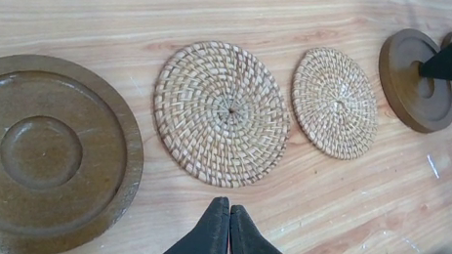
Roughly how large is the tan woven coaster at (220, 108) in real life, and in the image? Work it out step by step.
Physical span: about 10.5 cm
Edges: (179, 51), (262, 176)
Apparent span = sqrt((262 - 179)^2 + (176 - 51)^2) = 150 px
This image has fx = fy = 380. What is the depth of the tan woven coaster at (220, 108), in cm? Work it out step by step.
Distance from the camera = focal length * physical span / apparent span = 380 * 10.5 / 150 = 26.6 cm
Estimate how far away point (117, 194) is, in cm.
21.8
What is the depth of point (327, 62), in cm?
33.0
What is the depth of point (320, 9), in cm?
34.6
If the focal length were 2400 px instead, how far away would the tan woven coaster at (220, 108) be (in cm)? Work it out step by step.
Distance from the camera = focal length * physical span / apparent span = 2400 * 10.5 / 150 = 168.0 cm
